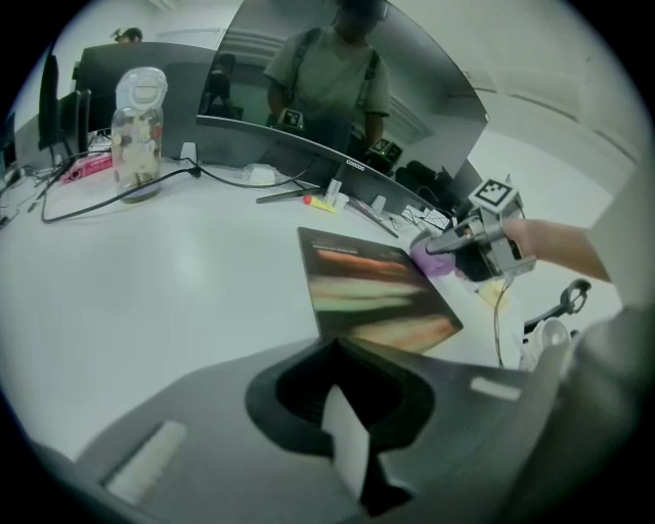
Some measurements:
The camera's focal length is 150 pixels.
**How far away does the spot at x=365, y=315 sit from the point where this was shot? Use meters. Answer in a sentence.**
The spot at x=365, y=315 appears at a camera distance of 0.146 m.

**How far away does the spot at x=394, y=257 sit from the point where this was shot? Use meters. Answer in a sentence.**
The spot at x=394, y=257 appears at a camera distance of 0.277 m.

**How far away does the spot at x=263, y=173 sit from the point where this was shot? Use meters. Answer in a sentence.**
The spot at x=263, y=173 appears at a camera distance of 0.276 m.

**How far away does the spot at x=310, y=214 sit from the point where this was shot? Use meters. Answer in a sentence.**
The spot at x=310, y=214 appears at a camera distance of 0.280 m.

